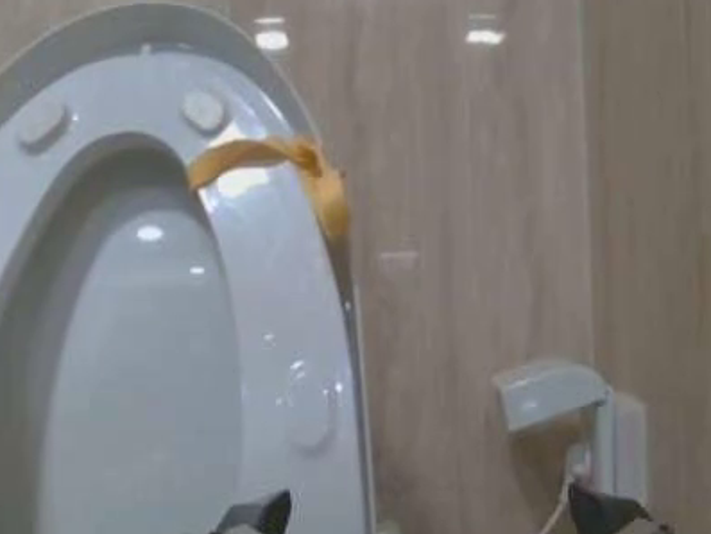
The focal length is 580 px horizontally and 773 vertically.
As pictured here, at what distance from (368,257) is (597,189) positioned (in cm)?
28.8

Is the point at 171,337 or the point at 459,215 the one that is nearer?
the point at 171,337

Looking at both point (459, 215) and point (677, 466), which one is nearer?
point (677, 466)

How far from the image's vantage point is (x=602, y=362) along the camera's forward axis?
668 mm

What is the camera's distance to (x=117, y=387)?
19.00 inches

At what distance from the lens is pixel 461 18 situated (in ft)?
2.446

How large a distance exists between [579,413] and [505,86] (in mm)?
314

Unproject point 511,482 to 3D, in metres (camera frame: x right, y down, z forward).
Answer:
(0.187, 0.193, 0.666)

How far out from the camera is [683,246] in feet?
1.690

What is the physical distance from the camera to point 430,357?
27.45 inches

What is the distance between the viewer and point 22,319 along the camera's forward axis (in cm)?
47.6

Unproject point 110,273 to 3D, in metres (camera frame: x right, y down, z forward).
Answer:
(-0.200, 0.005, 0.503)

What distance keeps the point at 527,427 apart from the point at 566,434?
4.7 centimetres

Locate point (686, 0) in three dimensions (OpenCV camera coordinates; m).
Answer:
(0.301, -0.181, 0.515)

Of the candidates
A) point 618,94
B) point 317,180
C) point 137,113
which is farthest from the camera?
point 618,94

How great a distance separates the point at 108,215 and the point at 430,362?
0.370 m

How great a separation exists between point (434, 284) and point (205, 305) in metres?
0.312

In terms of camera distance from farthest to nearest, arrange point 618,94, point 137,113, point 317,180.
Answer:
point 618,94 > point 137,113 > point 317,180

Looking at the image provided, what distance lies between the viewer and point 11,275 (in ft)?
1.527

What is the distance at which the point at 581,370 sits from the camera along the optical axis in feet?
2.020

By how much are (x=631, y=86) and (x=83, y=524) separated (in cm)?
61.7

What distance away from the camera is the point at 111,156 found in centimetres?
49.9

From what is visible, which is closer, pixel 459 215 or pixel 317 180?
pixel 317 180
